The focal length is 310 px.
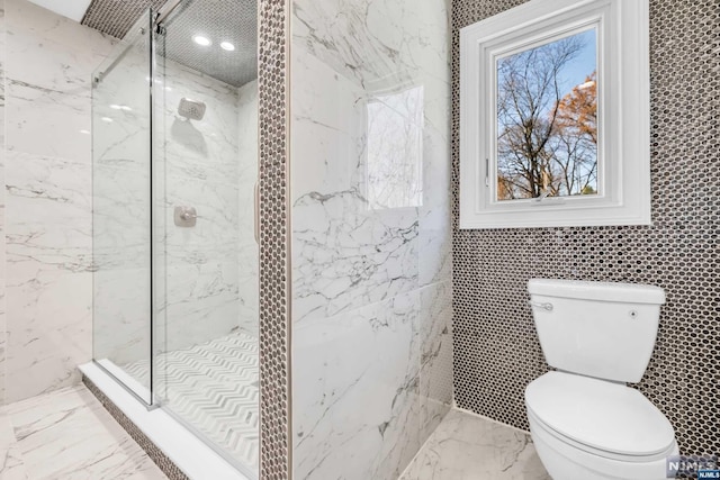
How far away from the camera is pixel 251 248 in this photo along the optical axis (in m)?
2.50

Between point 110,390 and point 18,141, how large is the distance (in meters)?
1.50

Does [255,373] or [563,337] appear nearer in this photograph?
[563,337]

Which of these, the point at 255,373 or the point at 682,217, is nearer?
the point at 682,217

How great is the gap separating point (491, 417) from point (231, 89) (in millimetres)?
2859

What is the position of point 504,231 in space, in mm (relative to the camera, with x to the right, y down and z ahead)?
(749, -47, 1602)

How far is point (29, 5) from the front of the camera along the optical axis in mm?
1805

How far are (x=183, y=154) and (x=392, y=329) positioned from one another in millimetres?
1897

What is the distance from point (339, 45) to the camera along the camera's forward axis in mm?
945

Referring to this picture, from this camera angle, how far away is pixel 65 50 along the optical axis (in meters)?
1.94

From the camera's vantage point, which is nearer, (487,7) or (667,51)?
(667,51)

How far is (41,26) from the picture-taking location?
184 cm

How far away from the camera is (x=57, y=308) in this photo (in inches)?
75.1

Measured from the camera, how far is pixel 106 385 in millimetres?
1722

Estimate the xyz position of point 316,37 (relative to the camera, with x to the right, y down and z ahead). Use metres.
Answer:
(-0.12, -0.57, 0.87)

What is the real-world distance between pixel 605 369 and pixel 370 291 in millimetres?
987

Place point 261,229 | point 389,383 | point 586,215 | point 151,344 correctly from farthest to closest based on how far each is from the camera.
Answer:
point 151,344, point 586,215, point 389,383, point 261,229

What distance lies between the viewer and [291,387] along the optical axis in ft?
2.67

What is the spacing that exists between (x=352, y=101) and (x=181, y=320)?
1.93 metres

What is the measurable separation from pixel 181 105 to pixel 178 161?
392mm

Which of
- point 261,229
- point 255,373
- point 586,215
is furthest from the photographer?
point 255,373

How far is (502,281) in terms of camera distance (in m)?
1.60

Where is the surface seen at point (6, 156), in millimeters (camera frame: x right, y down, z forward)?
(-1974, -464, 1725)
